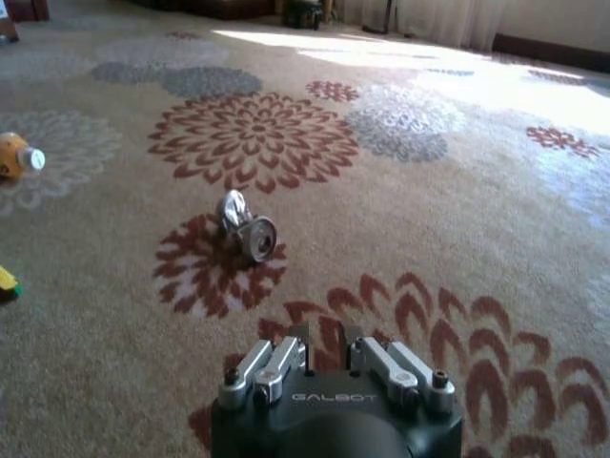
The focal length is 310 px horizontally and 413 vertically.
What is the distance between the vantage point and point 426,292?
0.50 metres

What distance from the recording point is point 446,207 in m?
0.68

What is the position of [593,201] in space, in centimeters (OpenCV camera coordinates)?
(69.1, -5.5, 75.0)

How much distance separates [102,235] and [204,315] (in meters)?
0.23

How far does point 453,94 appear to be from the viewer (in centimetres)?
132.8

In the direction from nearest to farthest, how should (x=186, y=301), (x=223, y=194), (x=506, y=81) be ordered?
(x=186, y=301), (x=223, y=194), (x=506, y=81)

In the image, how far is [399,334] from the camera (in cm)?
43.6

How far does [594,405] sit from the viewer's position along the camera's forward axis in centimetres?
38.9

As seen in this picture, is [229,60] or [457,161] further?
[229,60]

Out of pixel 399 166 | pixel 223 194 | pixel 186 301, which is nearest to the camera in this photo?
pixel 186 301

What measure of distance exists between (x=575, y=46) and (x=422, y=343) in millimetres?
2644

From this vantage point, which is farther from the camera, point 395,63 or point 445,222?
point 395,63

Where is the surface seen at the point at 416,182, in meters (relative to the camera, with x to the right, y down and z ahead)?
(0.260, -0.089, 0.747)

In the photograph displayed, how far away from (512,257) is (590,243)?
20.0 centimetres

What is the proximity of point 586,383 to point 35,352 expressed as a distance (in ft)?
2.28

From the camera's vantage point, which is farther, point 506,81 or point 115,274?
point 506,81

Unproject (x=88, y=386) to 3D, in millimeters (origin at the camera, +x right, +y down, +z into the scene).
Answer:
(-249, 131, 348)

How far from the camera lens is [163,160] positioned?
709mm

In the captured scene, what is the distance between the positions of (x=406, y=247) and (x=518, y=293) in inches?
7.35

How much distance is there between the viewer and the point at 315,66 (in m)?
1.48

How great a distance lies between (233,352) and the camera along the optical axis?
39.4cm

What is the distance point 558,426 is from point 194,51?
163.6 centimetres

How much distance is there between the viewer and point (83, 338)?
388 mm
